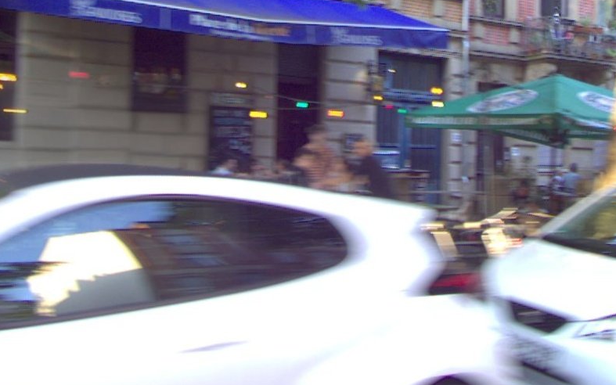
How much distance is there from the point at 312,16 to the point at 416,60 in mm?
6408

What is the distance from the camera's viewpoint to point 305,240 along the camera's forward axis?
339 cm

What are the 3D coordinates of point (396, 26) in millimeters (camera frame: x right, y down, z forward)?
(1674, -3023, 14499)

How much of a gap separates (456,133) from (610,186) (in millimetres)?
13243

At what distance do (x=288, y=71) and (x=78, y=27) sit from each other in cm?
461

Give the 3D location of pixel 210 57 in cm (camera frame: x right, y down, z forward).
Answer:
(-196, -260, 1534)

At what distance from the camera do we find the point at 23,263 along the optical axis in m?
3.72

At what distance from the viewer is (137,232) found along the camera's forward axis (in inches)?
115

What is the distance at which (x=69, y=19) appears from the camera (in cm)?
1395

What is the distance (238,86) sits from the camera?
1558cm

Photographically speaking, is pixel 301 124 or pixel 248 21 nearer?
pixel 248 21

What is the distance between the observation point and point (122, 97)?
47.3 ft

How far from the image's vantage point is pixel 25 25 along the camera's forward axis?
1363 cm

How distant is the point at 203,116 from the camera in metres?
15.2

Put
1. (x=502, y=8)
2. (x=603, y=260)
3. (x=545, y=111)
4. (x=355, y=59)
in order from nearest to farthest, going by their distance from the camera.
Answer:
(x=603, y=260), (x=545, y=111), (x=355, y=59), (x=502, y=8)

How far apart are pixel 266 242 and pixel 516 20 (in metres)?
18.1

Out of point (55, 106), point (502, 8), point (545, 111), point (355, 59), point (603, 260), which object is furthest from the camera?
point (502, 8)

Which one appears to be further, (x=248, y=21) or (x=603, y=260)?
(x=248, y=21)

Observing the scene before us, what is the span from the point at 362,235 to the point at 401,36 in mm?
11735

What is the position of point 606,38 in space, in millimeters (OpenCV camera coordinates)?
(8410, -4166, 21602)

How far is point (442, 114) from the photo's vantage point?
13.9m

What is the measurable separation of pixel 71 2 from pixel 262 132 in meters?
5.50
